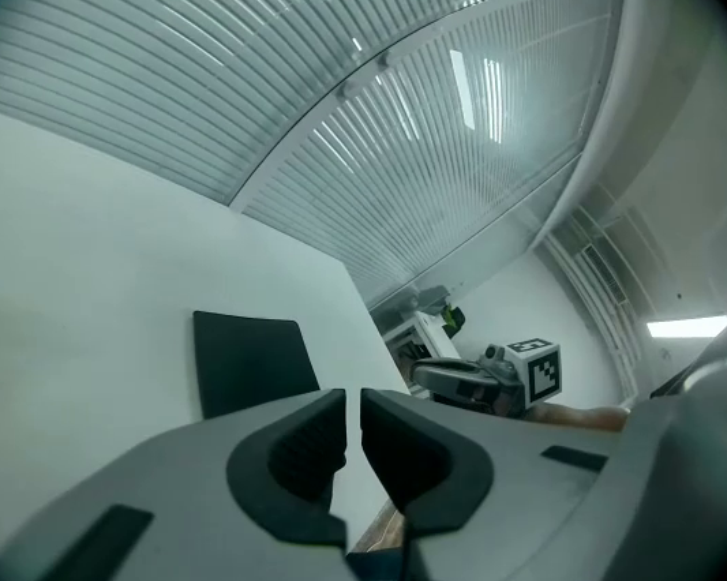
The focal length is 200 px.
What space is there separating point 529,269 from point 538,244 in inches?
15.94

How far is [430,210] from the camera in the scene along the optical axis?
0.847 m

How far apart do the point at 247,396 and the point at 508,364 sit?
33.3 centimetres

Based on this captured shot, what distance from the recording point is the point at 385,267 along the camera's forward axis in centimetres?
110.6

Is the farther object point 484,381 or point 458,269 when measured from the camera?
point 458,269

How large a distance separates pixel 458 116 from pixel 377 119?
0.939ft

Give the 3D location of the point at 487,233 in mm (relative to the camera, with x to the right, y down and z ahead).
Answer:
(916, -418, 1373)

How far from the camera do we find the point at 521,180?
3.102ft

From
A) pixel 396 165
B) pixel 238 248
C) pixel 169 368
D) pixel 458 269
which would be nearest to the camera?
pixel 169 368

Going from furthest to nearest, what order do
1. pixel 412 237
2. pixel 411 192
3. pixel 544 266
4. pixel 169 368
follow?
1. pixel 544 266
2. pixel 412 237
3. pixel 411 192
4. pixel 169 368

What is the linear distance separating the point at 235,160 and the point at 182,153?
104 mm

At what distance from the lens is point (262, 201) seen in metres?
0.439

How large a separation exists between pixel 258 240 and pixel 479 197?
3.371 ft

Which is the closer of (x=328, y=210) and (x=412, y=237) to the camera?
(x=328, y=210)

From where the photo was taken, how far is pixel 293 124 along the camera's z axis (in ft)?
1.041

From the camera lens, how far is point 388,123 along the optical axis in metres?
0.424

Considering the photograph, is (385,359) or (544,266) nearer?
(385,359)

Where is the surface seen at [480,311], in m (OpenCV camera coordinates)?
(1.797, 0.320, 2.922)

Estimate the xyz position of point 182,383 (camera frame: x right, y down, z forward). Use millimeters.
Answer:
(-198, 103, 167)

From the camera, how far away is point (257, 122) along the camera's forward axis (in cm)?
29.3

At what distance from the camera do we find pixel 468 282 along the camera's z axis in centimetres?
242.4

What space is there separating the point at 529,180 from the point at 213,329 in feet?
5.245

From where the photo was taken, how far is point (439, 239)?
1127mm
